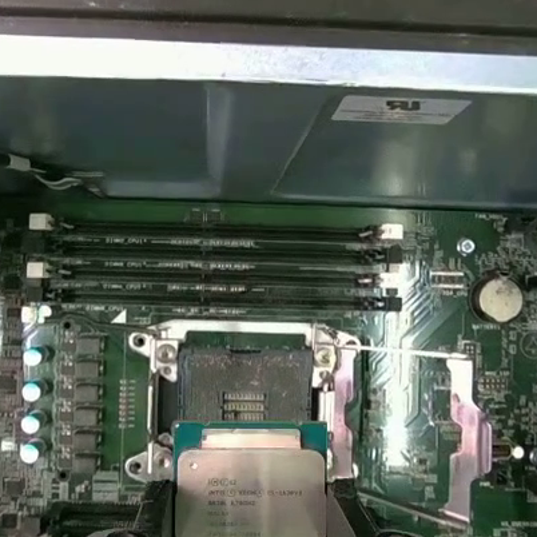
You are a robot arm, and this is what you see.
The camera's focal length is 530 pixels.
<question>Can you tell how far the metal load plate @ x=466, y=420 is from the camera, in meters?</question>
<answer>About 0.184 meters.</answer>
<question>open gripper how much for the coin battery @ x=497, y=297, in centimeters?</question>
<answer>Just about 2.3 centimeters.</answer>
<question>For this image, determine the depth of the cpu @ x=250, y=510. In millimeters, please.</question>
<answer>Close to 151 millimeters.</answer>
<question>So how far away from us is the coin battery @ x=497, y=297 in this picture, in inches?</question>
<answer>About 9.2 inches.</answer>
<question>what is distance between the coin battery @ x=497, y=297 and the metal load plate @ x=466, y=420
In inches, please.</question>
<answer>Around 3.0 inches.</answer>
